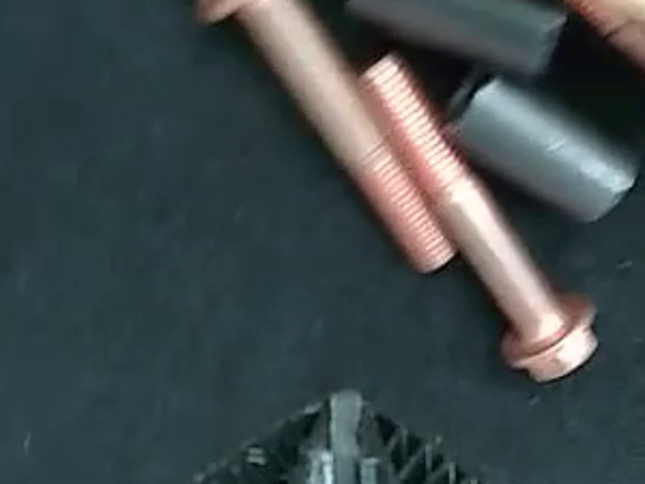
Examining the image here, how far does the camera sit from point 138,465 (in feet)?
0.733

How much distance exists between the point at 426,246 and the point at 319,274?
0.076ft

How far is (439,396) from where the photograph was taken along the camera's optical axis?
0.214m

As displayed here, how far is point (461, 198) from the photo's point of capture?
0.196m

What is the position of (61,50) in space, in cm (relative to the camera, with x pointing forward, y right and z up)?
(19.6, -4.9, 3.6)

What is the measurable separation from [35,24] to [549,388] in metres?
0.127

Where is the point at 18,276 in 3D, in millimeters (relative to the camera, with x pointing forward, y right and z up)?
(212, -62, -7)

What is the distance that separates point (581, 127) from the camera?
0.190 metres

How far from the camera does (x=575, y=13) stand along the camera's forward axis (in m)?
0.186

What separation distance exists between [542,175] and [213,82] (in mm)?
67

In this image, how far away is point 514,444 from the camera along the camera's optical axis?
0.216m

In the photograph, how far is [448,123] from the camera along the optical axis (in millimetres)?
194

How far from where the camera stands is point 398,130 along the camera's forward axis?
19.5cm

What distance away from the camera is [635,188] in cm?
19.4

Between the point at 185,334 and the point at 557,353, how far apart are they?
0.079 meters

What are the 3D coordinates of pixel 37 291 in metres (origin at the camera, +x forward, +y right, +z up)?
(0.212, -0.058, -0.011)

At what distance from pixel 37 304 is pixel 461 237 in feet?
0.293

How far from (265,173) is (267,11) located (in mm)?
31
